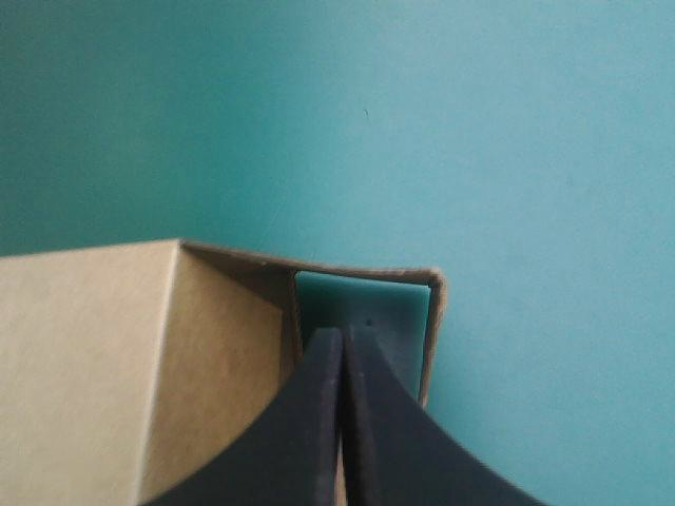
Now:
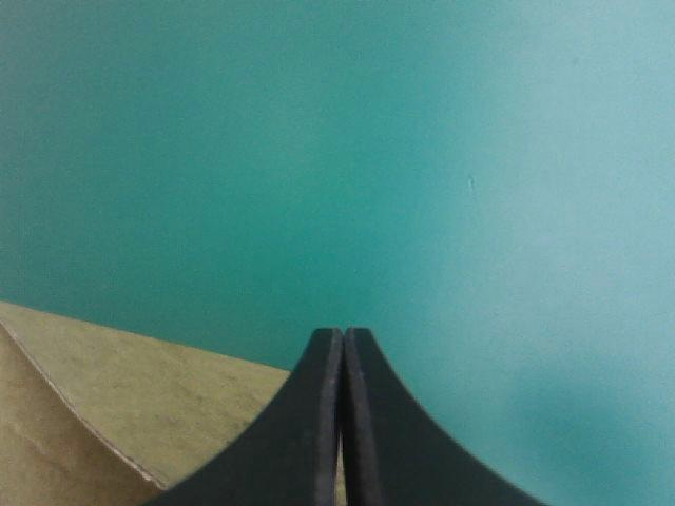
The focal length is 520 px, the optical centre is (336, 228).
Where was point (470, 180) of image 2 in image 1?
[370, 118]
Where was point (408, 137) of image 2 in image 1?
[322, 90]
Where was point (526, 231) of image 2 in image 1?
[409, 147]
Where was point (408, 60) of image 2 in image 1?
[315, 36]
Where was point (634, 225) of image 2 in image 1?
[472, 137]
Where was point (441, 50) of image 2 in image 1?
[338, 29]
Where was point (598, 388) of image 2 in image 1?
[461, 234]
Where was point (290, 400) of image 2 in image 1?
on the gripper
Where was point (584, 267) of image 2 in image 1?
[446, 165]
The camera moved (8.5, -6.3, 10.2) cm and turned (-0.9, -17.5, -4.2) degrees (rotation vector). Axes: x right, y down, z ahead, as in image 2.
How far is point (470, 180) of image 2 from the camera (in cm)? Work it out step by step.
Same point in image 1: (370, 118)
Lens distortion: small
With the camera's turn undone = (370, 118) rotated by (0.9, 17.5, 4.2) degrees = (548, 110)
Parallax in x = 548 - 470 = 78 px
Pixels from centre = 548 - 336 = 212 px
Depth = (focal length · move right - pixels from centre · move ahead) / parallax = (520 · 8.5 - 212 · 10.2) / 78 = (4420 - 2162.4) / 78 = 2257.6 / 78 = 28.9 cm
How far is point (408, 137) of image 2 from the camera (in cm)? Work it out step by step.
Same point in image 1: (322, 90)
Lens distortion: small
With the camera's turn undone = (322, 90) rotated by (0.9, 17.5, 4.2) degrees = (496, 80)
Parallax in x = 496 - 408 = 88 px
Pixels from centre = 496 - 336 = 160 px
Depth = (focal length · move right - pixels from centre · move ahead) / parallax = (520 · 8.5 - 160 · 10.2) / 88 = (4420 - 1632) / 88 = 2788 / 88 = 31.7 cm
